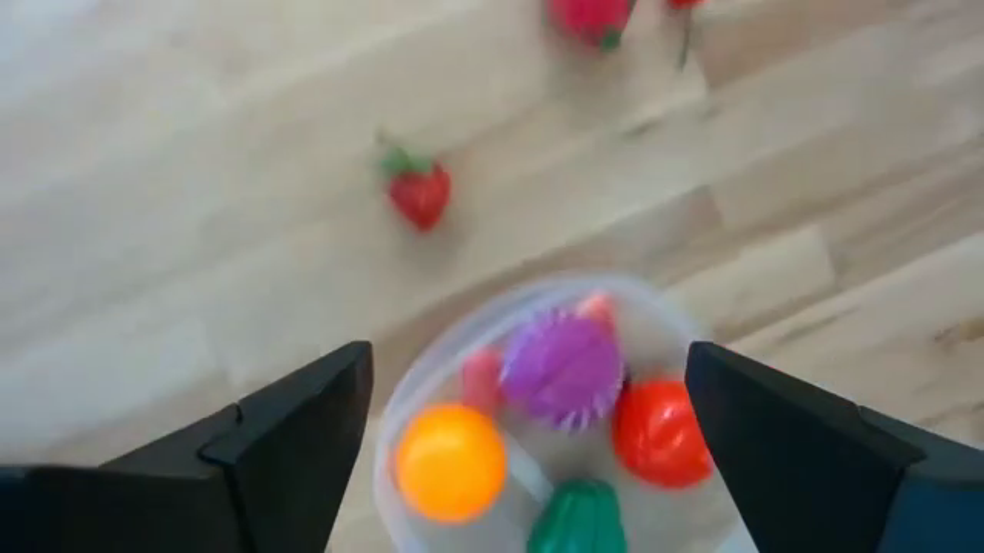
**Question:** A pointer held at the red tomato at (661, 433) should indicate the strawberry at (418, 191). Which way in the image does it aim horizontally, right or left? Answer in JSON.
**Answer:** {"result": "left"}

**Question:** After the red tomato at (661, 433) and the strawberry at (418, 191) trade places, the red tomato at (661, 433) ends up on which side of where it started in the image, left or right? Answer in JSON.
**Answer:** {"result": "left"}

